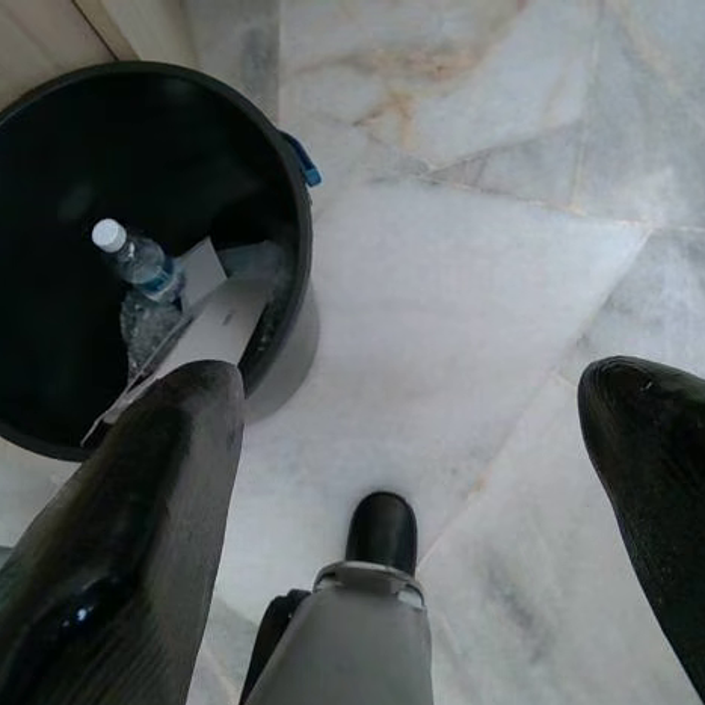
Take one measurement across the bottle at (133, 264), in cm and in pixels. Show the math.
Actual size ≈ 4.8 cm
Opposite edges: (124, 278), (151, 240)
Size in pixels = sqrt((151 - 124)^2 + (278 - 240)^2) = 47 px
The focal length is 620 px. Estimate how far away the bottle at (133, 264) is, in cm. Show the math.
Distance from the camera = focal length * actual size / size in pixels = 620 * 4.8 / 47 = 63.3 cm
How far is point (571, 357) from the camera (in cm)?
65.7
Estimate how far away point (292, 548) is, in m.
0.665
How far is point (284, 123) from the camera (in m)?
0.740
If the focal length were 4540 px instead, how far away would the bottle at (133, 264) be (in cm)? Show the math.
Distance from the camera = focal length * actual size / size in pixels = 4540 * 4.8 / 47 = 463.7 cm
